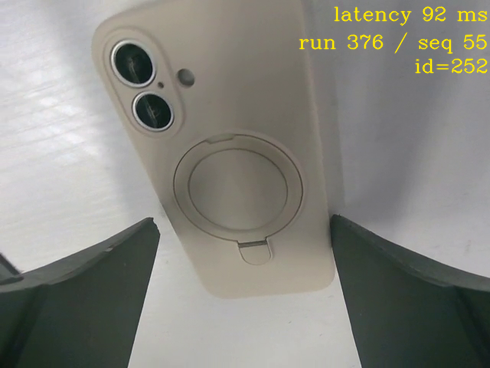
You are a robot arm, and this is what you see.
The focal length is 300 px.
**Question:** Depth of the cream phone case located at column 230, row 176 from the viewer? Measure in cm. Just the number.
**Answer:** 12.4

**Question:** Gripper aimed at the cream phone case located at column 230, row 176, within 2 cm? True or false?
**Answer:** False.

